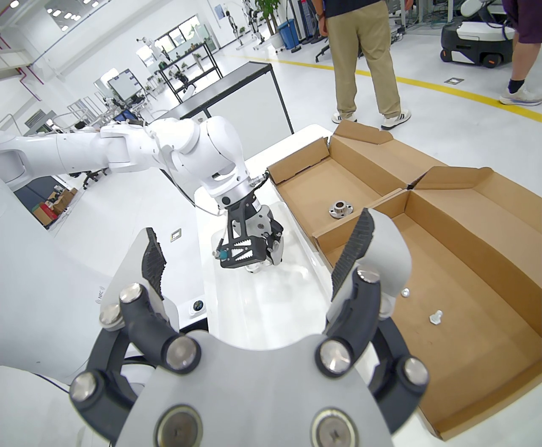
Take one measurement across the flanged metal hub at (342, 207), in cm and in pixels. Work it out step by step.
True span ≈ 5.4 cm
Endpoints: (330, 214), (350, 204)
Span in pixels = sqrt((350 - 330)^2 + (214 - 204)^2) = 22 px
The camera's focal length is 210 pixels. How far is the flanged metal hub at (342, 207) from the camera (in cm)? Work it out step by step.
Depth = focal length * true span / span in pixels = 210 * 5.4 / 22 = 51.5 cm
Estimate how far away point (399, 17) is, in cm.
294.3
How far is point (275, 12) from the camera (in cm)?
440.5
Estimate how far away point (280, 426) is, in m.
0.046
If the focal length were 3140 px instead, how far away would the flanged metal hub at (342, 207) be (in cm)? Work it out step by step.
Depth = focal length * true span / span in pixels = 3140 * 5.4 / 22 = 770.7 cm
